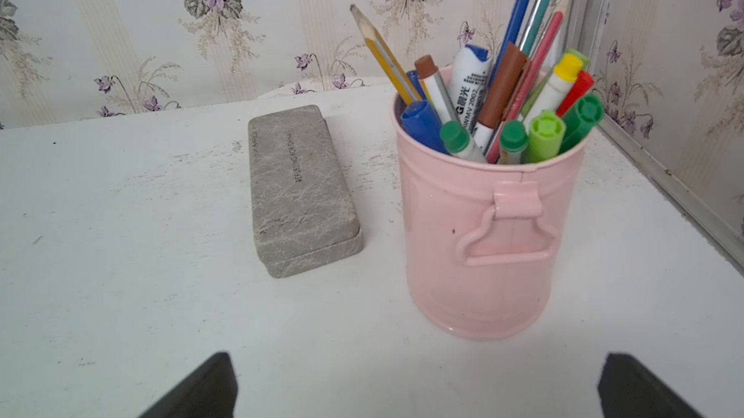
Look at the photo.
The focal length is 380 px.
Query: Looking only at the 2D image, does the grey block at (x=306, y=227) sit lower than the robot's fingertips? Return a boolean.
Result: false
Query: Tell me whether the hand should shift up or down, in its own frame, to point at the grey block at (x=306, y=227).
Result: down
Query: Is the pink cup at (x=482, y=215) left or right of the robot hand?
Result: right
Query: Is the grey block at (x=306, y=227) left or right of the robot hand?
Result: left
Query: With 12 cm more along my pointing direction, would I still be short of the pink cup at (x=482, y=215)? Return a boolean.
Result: false
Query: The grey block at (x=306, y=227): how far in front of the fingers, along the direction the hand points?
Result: 13.7 cm
